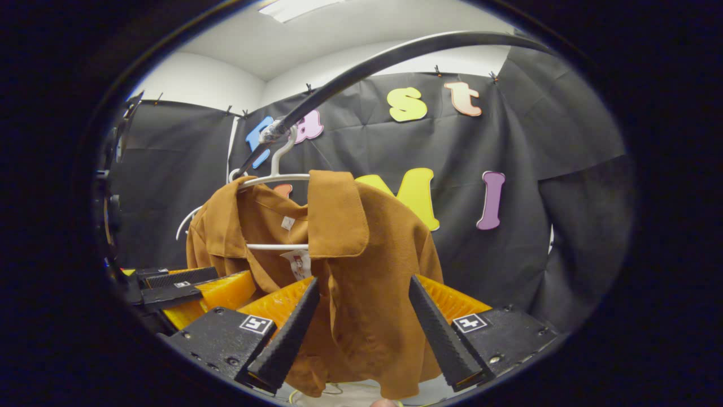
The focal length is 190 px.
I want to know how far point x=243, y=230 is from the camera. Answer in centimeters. 21.8 cm, roughly.
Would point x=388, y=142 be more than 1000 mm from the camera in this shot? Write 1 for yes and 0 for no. 0
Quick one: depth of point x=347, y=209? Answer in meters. Point x=347, y=209 sits about 0.178 m away.
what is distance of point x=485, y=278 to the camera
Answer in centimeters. I'd say 68.3 cm.
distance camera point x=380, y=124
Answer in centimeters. Around 80.9 cm.
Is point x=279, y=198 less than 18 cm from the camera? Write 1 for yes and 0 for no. 0
